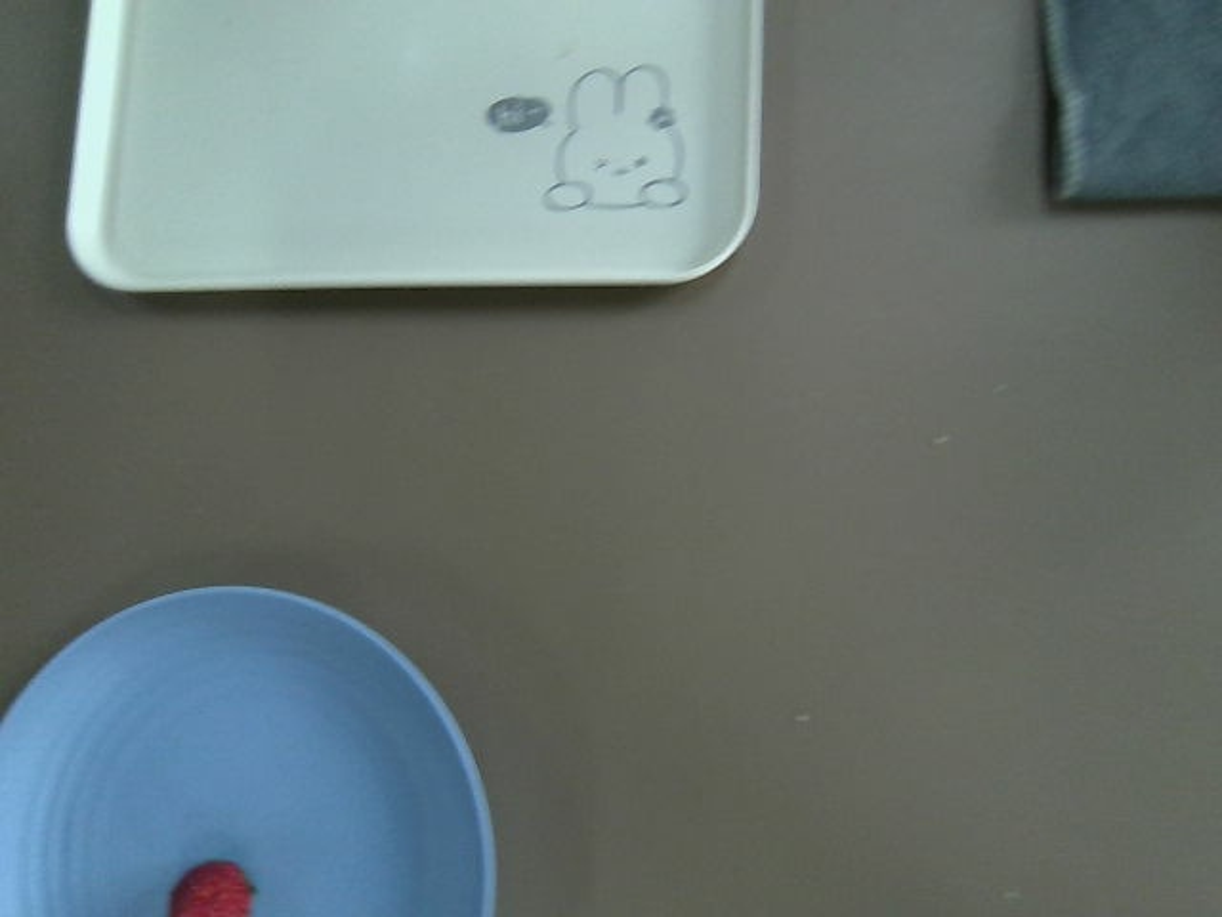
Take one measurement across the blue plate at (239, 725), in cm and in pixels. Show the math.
True size ≈ 11.8 cm
Edges: (247, 589), (247, 870)
Apparent size = 870 − 589 = 281 px
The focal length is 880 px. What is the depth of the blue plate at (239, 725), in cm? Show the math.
Distance = focal length × true size / apparent size = 880 × 11.8 / 281 = 37.0 cm
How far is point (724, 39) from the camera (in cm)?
37.8
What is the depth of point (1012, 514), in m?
0.346
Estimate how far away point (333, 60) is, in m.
0.400
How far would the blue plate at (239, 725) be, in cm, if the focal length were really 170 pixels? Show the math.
Distance = focal length × true size / apparent size = 170 × 11.8 / 281 = 7.1 cm
